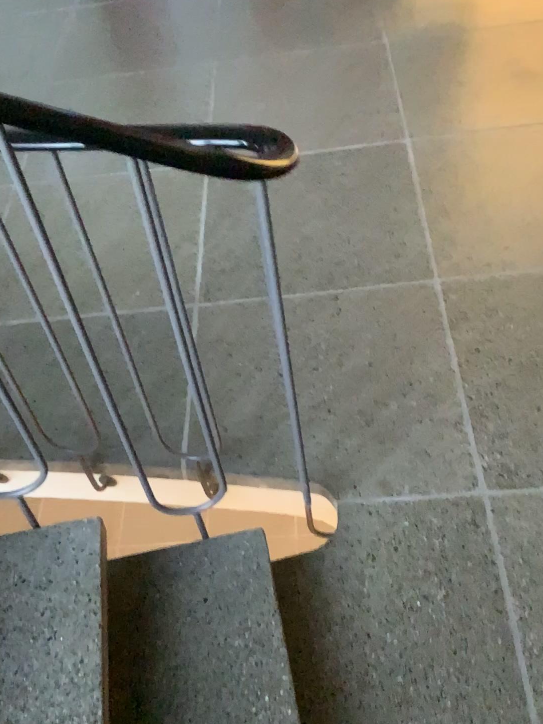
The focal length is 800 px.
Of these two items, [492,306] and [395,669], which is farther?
[492,306]

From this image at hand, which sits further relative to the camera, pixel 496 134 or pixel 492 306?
pixel 496 134

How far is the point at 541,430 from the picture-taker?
184cm

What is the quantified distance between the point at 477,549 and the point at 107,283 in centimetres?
128

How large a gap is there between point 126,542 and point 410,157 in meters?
1.55

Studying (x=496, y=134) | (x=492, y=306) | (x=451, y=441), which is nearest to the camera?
(x=451, y=441)

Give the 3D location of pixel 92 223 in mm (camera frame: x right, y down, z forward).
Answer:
(-570, -439, 2521)

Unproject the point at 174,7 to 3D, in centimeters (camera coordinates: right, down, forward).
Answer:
(-45, -164, 368)

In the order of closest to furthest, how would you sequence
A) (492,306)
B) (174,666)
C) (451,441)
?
1. (174,666)
2. (451,441)
3. (492,306)

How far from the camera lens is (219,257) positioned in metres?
2.34

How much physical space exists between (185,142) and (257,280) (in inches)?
51.1

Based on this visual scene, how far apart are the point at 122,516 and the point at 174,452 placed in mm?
209

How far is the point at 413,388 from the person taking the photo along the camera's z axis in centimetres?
198

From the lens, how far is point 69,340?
6.97ft

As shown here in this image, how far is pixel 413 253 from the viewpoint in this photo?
2316 millimetres

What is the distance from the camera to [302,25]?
3402 millimetres

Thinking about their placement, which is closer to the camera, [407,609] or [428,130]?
[407,609]

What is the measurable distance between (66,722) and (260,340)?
3.80 ft

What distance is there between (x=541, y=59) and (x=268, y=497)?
208 cm

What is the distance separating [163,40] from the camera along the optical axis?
11.3ft

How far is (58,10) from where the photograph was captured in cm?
381

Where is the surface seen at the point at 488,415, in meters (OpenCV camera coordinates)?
(0.52, 0.13, 1.90)

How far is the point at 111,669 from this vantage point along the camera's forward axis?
4.71ft
